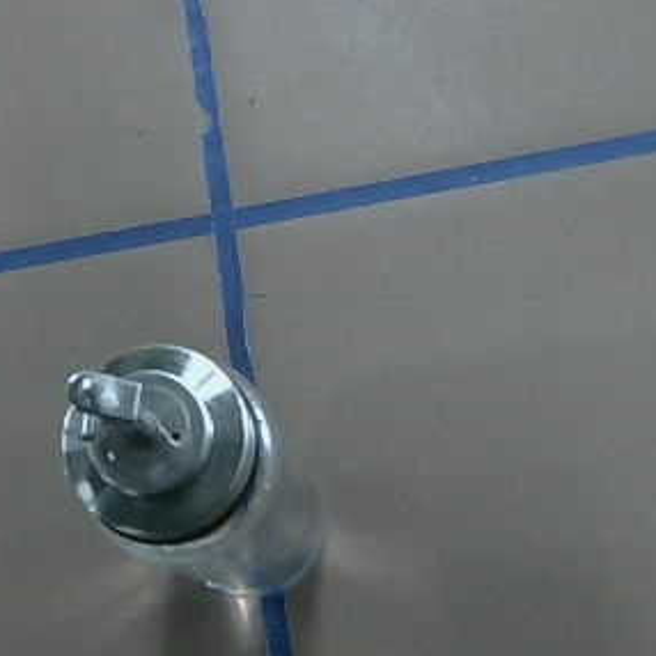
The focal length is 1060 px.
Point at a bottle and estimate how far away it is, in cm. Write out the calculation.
Position in the image: (180, 473)
Opposite edges: (100, 527), (273, 427)
Apparent span = √((273 − 100)² + (527 − 427)²) = 200 px
Physical span ≈ 5.5 cm
Distance from the camera = focal length × physical span / apparent span = 1060 × 5.5 / 200 = 29.1 cm
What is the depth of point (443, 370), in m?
0.445
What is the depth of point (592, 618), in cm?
40.5
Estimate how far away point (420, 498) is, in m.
0.429
